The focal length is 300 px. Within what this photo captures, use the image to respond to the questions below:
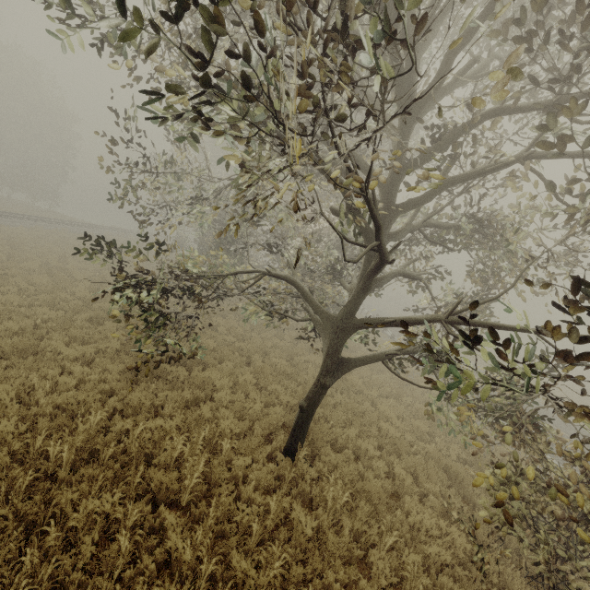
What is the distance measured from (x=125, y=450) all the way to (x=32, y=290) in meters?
9.67

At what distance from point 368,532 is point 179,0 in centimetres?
768

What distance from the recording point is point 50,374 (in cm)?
709

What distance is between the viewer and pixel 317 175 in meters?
10.3

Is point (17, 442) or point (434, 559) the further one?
point (434, 559)

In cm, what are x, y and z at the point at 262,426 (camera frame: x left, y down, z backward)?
(86, 346, -776)

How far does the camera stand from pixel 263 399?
8883 mm

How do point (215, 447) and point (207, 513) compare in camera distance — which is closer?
point (207, 513)

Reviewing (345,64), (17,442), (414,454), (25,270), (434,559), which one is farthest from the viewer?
(25,270)

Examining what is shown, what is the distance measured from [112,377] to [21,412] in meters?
2.01

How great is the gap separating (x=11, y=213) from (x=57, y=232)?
178 inches

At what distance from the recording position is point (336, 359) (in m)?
6.72

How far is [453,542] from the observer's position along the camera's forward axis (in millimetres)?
5996

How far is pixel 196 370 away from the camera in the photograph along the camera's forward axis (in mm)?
9266

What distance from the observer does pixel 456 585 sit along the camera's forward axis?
16.6 ft

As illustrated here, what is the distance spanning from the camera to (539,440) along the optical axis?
17.9 feet

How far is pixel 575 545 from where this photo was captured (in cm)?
464

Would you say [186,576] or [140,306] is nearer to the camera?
[186,576]

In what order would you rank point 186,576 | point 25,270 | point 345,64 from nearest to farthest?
point 345,64, point 186,576, point 25,270
